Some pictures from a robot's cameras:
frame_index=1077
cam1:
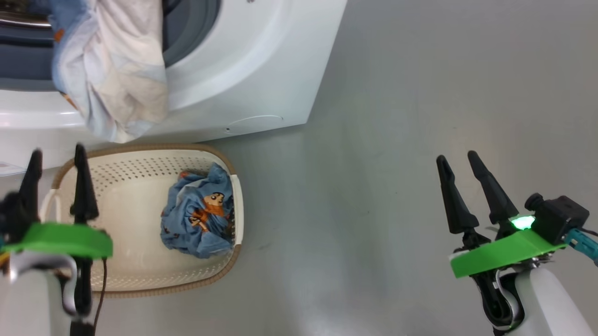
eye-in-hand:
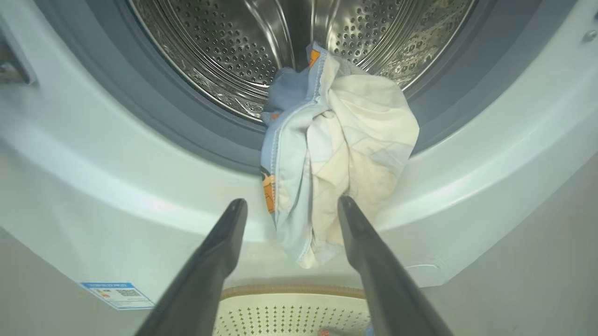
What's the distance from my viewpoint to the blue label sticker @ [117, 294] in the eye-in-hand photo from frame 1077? 11.7 inches
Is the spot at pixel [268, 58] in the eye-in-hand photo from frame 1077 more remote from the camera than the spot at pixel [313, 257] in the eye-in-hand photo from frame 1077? yes
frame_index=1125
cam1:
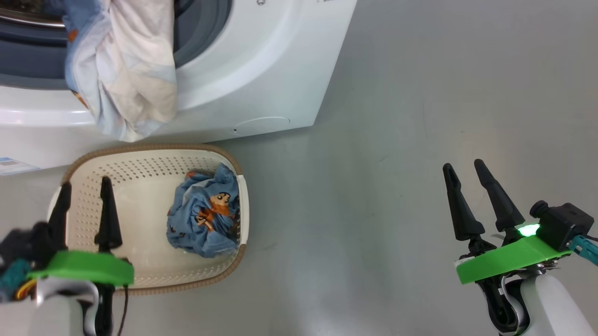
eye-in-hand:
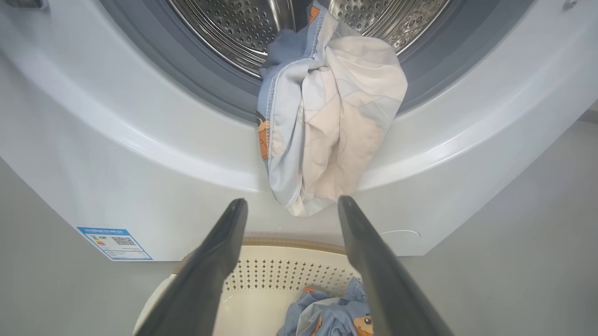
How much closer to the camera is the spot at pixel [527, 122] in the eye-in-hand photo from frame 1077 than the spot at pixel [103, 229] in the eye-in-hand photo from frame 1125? 4.2 inches
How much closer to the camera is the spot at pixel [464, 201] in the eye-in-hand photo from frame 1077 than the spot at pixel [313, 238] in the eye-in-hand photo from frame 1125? 4.6 inches
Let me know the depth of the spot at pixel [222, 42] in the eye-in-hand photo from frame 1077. 15.5 inches
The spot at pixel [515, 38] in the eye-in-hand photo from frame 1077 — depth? 5.6 inches
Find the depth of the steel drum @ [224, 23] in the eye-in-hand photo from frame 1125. 16.1 inches
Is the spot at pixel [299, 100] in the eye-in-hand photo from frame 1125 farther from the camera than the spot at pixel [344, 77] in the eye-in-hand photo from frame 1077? no
